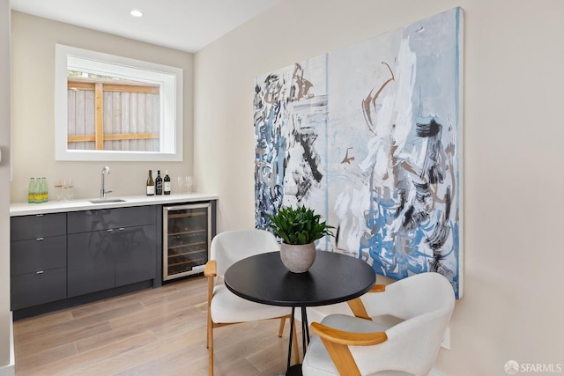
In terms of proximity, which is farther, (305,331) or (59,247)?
(59,247)

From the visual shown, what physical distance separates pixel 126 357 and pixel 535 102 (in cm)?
271

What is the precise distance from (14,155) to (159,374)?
7.94ft

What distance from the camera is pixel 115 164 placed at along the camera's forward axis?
3.59 metres

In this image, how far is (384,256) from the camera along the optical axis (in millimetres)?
2006

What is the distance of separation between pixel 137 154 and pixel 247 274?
8.61ft

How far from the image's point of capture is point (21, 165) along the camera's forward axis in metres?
3.03

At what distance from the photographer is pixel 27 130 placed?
3.03 meters

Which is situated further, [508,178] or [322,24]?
[322,24]

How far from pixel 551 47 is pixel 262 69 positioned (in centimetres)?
214

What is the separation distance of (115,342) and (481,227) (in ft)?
8.08

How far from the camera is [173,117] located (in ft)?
13.2

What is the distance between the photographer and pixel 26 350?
2.24 m

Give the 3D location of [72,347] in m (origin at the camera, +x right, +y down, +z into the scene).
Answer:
(-1.45, 1.11, 2.28)

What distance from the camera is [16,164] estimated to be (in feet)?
9.85

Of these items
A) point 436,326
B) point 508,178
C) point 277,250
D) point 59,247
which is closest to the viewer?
point 436,326

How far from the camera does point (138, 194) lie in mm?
3781

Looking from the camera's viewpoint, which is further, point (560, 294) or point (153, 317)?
point (153, 317)

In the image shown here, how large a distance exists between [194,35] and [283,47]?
131cm

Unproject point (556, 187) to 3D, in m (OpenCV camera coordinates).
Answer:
(1.18, 0.00, 1.41)

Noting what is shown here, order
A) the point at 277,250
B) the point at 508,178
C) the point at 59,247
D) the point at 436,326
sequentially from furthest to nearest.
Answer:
the point at 59,247 > the point at 277,250 > the point at 508,178 > the point at 436,326

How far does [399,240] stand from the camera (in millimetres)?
1929

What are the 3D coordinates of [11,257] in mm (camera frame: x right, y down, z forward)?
(-2106, 543, 2557)
